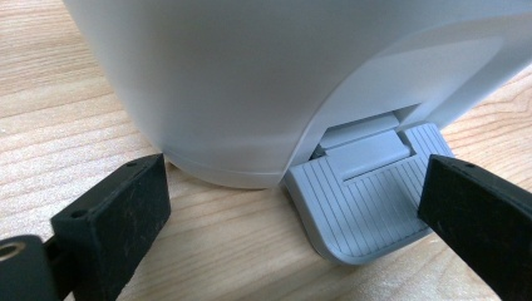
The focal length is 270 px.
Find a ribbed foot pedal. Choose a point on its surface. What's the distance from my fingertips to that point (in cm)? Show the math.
Where the fingertips would meet: pixel (289, 168), depth ≈ 11.4 cm
Ribbed foot pedal: pixel (355, 200), depth ≈ 9.9 cm
Forward = object depth − fingertip depth = 9.9 − 11.4 = -1.5 cm
Right of the fingertips ≈ 2.3 cm
Down from the fingertips ≈ 1.0 cm
Distance = √(forward² + right² + down²) = √((-1.5)² + 2.3² + 1.0²) = 2.9 cm
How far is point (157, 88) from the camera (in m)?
0.063
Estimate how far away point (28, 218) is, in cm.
9.3
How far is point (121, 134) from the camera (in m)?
0.113
